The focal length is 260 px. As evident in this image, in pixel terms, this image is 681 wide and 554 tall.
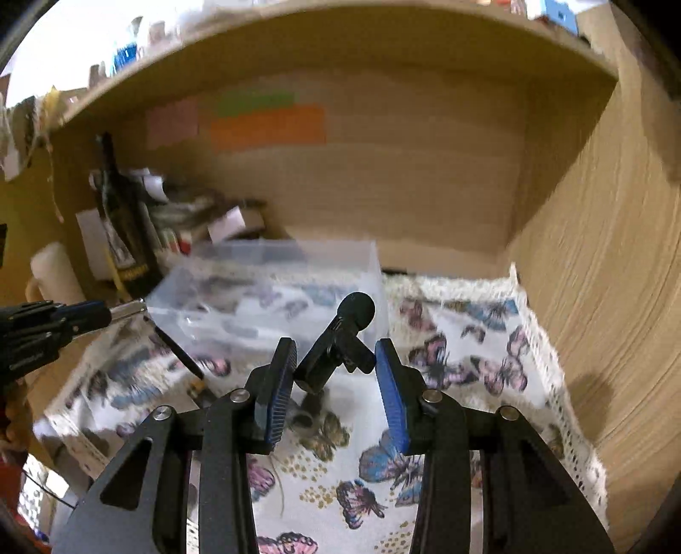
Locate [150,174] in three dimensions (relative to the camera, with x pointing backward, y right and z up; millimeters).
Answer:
(-303, -278, 163)

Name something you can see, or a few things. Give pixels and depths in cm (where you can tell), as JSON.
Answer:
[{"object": "wooden side wall", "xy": [596, 256]}, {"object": "small black clip-on microphone", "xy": [341, 341], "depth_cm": 12.0}, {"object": "clear plastic box", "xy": [273, 290]}]

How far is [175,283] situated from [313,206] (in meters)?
0.247

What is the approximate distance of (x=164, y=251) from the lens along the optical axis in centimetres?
37.2

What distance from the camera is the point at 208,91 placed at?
32.6cm

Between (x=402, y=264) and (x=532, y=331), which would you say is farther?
(x=402, y=264)

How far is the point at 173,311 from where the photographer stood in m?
0.228

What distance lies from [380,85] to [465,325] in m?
0.351

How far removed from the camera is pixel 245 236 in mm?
416

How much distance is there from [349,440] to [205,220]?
14.86 inches

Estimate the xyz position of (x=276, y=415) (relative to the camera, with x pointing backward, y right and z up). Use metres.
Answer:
(-0.076, -0.018, -0.043)

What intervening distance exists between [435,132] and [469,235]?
0.573ft

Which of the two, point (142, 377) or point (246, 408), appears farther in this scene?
point (142, 377)

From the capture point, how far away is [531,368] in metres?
0.234

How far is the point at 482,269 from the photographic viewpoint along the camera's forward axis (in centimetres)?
41.1

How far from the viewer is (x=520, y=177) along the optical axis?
31.0 centimetres

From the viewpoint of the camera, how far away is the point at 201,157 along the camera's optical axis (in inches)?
15.74

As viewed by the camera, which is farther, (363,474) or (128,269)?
(128,269)
